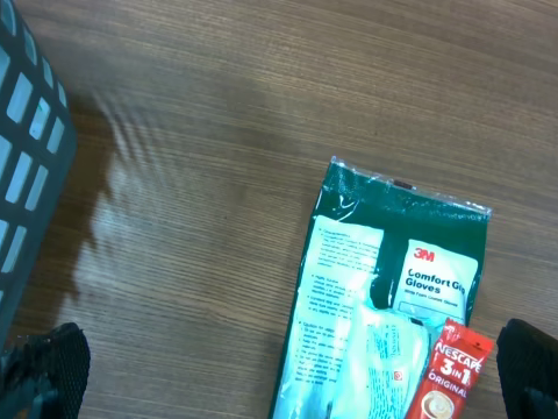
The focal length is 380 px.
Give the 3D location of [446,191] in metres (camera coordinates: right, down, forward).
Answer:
(0.140, -0.015, 0.305)

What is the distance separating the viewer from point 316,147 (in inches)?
11.94

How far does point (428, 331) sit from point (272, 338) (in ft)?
0.351

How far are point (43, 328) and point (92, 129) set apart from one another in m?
0.144

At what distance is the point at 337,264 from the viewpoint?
0.890ft

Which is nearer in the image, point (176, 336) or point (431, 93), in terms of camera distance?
point (176, 336)

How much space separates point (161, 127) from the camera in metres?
0.296

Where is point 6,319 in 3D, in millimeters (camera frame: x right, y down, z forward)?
(-166, 67, 239)

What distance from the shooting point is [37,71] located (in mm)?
202

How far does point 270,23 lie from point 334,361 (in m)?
0.275

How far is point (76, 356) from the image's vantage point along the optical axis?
0.305 ft

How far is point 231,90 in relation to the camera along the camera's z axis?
307mm

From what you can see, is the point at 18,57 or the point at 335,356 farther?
the point at 335,356

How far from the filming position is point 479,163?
1.026 feet

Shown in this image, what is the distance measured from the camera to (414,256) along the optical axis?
0.274 metres

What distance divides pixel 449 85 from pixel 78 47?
0.310m

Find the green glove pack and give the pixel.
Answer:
(394, 292)

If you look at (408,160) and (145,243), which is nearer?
(145,243)
